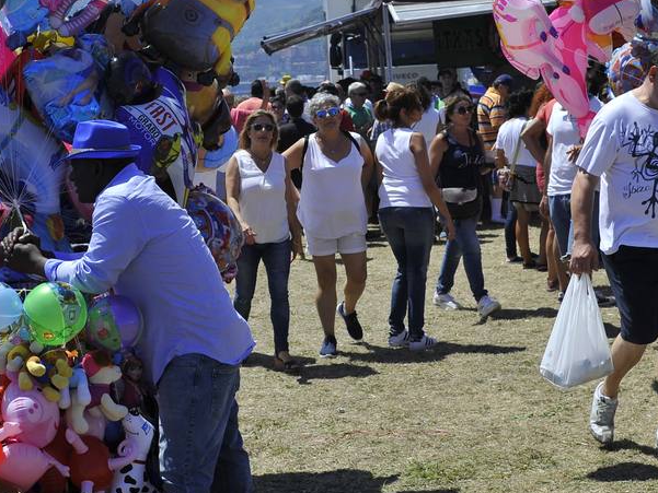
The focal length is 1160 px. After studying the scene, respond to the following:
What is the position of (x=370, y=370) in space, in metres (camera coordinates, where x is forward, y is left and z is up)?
(8.27, -0.29, -0.86)

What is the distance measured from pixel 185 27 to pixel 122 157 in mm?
1483

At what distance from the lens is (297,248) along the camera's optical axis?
1190 cm

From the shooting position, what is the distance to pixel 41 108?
5.34 m

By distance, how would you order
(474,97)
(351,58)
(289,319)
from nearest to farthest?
(289,319), (474,97), (351,58)

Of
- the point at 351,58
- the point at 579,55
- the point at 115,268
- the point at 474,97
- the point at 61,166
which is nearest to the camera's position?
the point at 115,268

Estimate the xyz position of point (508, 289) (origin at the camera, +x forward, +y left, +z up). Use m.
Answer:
(10.92, -1.68, -0.39)

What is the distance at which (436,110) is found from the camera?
43.6ft

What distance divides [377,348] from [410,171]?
4.64 feet

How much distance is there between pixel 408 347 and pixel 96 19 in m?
4.07

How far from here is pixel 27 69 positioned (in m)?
5.33

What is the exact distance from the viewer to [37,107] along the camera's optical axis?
17.6 feet

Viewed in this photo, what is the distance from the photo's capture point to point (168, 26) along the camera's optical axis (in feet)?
18.5

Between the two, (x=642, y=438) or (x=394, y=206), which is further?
(x=394, y=206)

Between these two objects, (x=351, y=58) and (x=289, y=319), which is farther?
(x=351, y=58)

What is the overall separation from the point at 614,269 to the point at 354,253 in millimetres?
3044

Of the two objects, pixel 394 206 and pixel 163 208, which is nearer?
pixel 163 208

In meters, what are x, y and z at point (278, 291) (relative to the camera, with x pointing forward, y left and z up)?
(8.16, 0.35, -0.31)

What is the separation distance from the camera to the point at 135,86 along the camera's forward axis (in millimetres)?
5457

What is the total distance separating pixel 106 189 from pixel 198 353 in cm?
69

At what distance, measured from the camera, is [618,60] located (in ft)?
23.9

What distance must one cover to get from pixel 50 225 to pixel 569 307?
249 centimetres

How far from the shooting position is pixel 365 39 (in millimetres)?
24636
